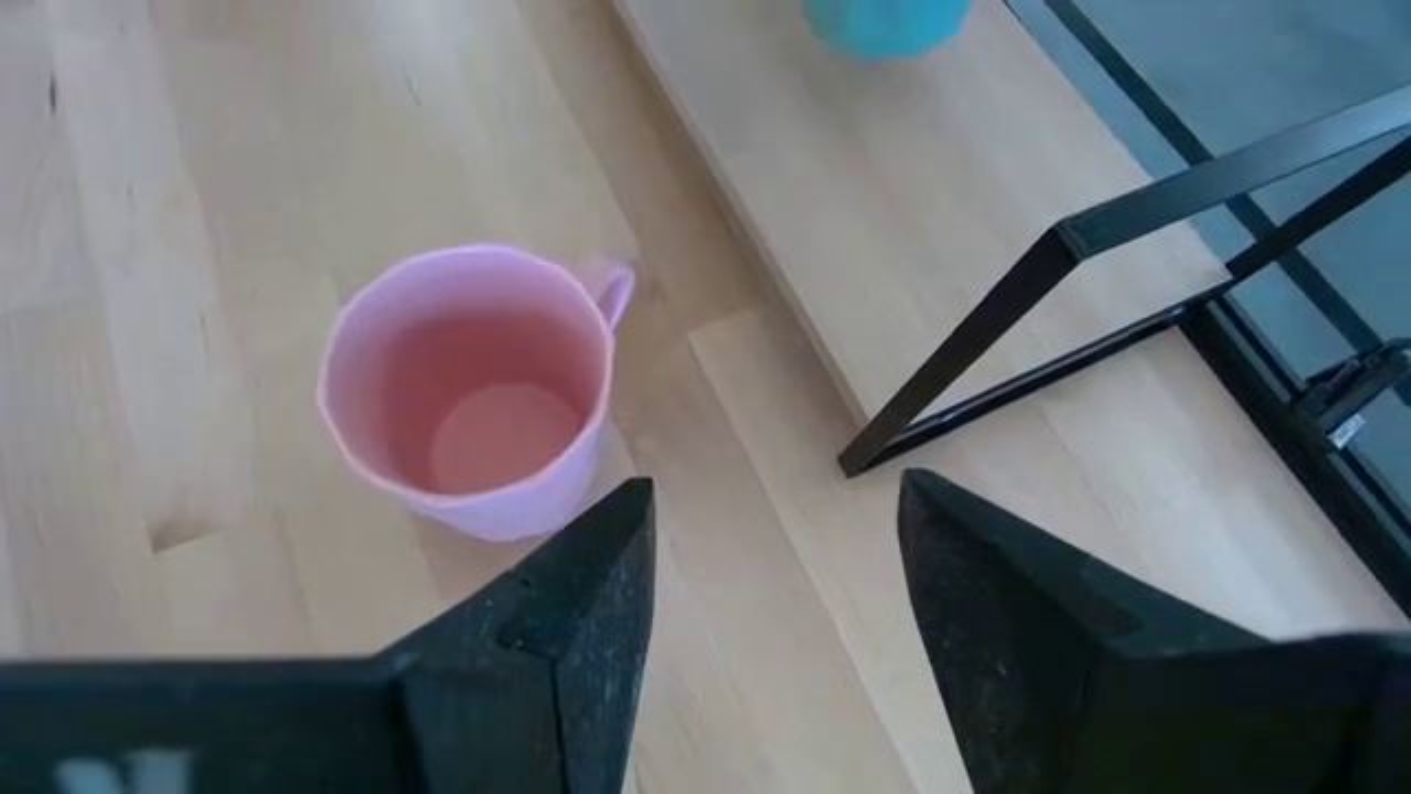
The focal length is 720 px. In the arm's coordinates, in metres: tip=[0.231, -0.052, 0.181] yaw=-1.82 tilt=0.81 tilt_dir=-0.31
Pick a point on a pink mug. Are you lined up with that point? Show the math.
Pink mug: pixel (470, 395)
Spot straight below the gripper: (706, 660)
Gap right in the image ≈ -0.104 m
Gap up in the image ≈ 0.107 m
Image right, in the arm's axes = (cos(yaw), sin(yaw)) = (cos(-1.82), sin(-1.82)) = (-0.247, -0.969)
Image up, in the arm's axes = (-sin(yaw), cos(yaw)) = (0.969, -0.247)
Move = gap right × image right + gap up × image up = -0.104 × (-0.247, -0.969) + 0.107 × (0.969, -0.247) = (0.129, 0.074) m
New position = tip + move = (0.231, -0.052) + (0.129, 0.074) = (0.360, 0.022) m
Length of the move = √(0.129² + 0.074²) = 0.149 m
Lined up (within 0.02 m)? 0.149 ≥ 0.02, so no
